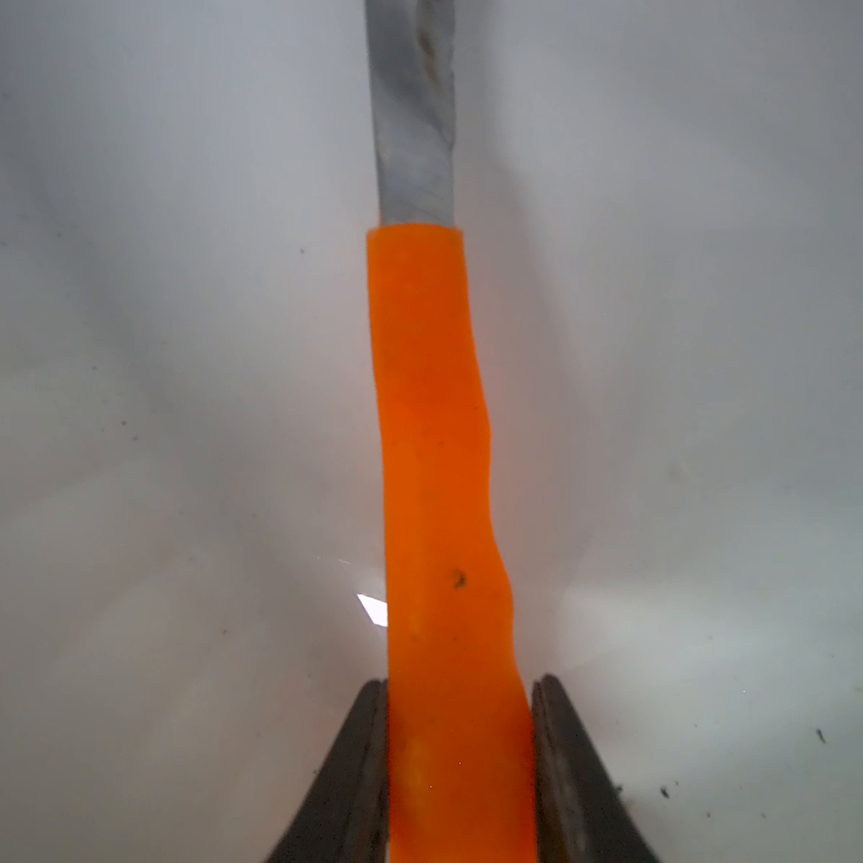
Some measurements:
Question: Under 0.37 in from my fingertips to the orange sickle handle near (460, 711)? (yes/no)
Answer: No.

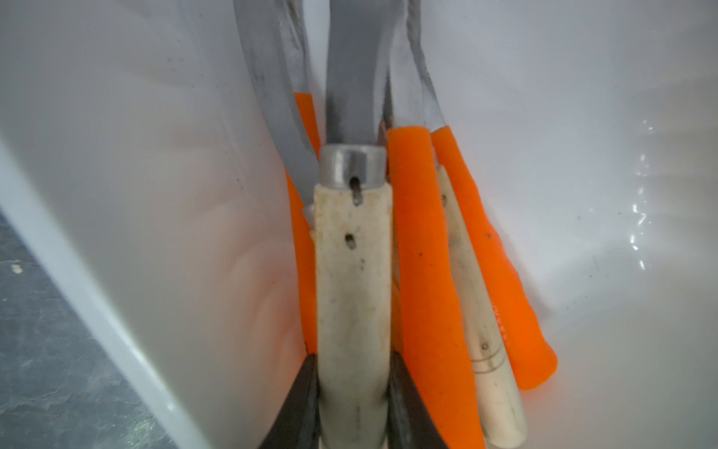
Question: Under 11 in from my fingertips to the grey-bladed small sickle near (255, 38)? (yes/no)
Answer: Yes.

